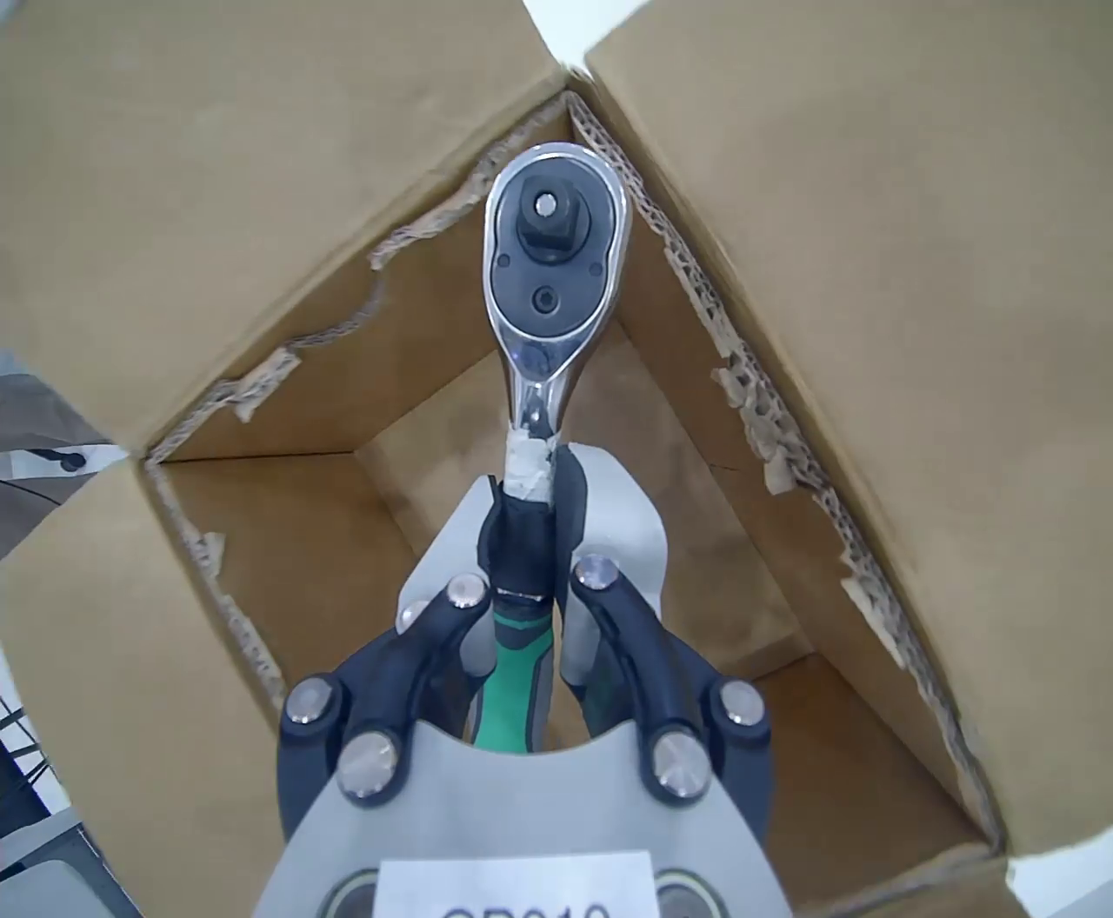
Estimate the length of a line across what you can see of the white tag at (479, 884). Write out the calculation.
True size ≈ 3.2 cm
Opposite edges: (377, 884), (654, 884)
Size in pixels = 654 - 377 = 277 px
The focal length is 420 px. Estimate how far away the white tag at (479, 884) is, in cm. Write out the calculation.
Distance = focal length × true size / size in pixels = 420 × 3.2 / 277 = 4.9 cm
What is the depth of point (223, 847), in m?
0.173
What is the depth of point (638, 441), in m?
0.281
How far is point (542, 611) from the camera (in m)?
0.117
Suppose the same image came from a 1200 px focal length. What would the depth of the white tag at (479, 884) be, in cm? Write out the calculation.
Distance = focal length × true size / size in pixels = 1200 × 3.2 / 277 = 13.9 cm
